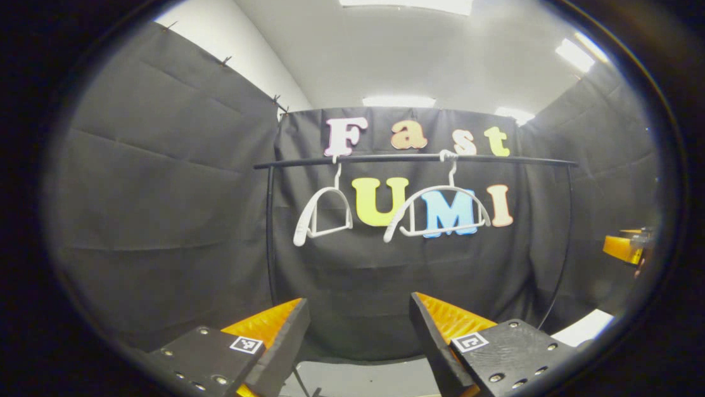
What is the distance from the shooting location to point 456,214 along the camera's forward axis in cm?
107.7

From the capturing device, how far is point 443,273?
978 mm

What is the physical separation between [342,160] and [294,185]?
79.7 cm

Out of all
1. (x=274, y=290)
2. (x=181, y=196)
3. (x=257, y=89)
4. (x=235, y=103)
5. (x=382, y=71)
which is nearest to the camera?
(x=274, y=290)

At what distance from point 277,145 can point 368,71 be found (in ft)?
6.499

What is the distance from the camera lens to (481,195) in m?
1.016

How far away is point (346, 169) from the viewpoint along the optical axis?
48.17 inches

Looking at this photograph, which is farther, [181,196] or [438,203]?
[438,203]

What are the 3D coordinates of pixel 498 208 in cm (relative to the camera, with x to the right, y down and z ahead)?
(87.0, 7.0, 97.6)

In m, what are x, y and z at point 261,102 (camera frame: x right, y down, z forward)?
(-0.652, -0.775, 1.189)

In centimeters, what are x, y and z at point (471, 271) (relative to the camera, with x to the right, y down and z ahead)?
(68.5, 48.2, 95.1)

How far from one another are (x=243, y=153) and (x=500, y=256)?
5.494ft

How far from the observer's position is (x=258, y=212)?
111.0 centimetres

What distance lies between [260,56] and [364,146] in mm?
1634

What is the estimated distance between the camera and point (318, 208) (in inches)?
46.74

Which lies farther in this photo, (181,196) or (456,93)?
(456,93)

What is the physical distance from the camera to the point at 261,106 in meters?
1.189

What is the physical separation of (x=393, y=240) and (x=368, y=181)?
408 millimetres

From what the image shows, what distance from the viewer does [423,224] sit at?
109.1 cm

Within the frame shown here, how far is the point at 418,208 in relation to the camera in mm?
1115

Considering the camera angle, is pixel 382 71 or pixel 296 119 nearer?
pixel 296 119

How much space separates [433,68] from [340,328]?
318.3 cm

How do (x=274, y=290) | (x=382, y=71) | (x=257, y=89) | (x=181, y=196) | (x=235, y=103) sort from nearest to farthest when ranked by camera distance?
(x=274, y=290)
(x=181, y=196)
(x=235, y=103)
(x=257, y=89)
(x=382, y=71)
